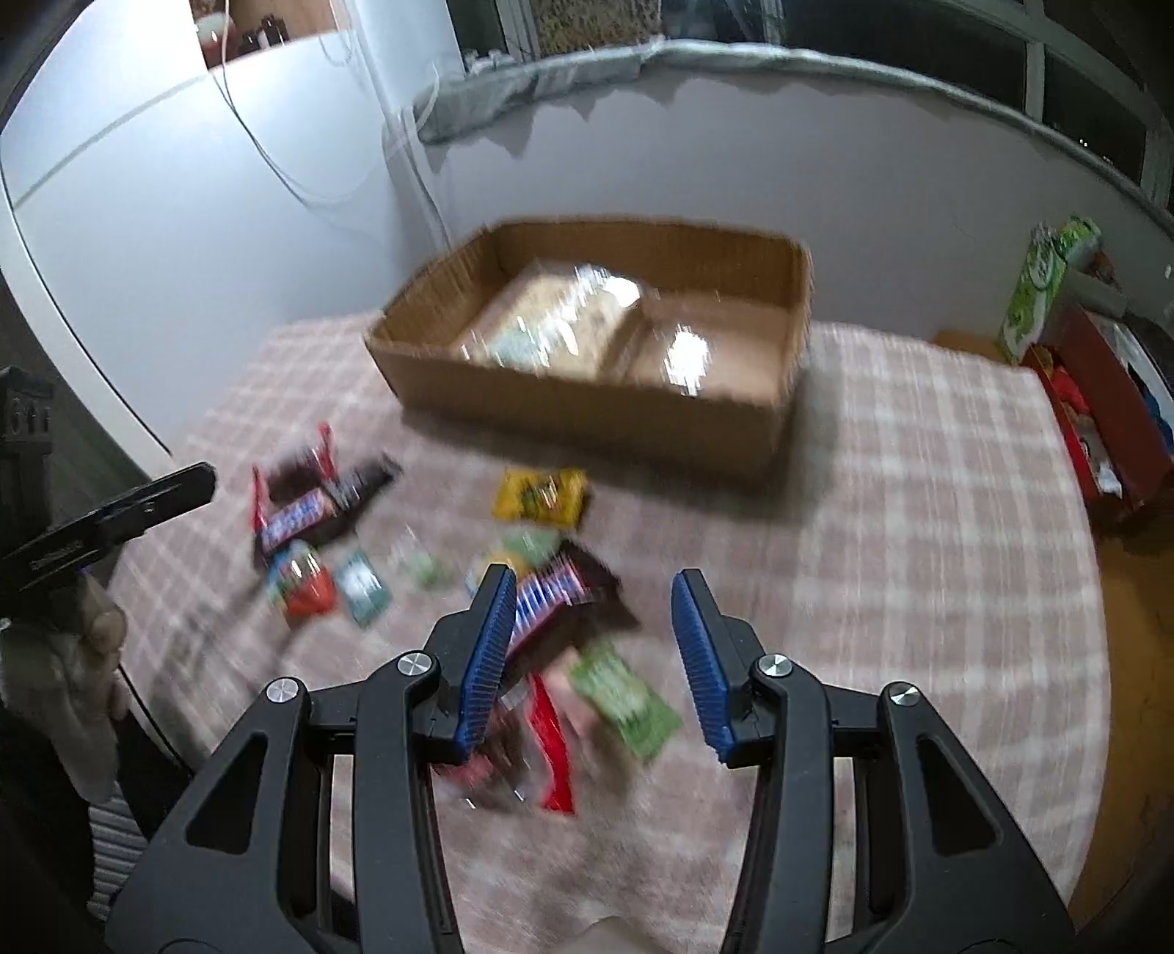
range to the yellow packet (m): 0.235
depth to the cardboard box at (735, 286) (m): 0.299
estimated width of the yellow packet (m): 0.026
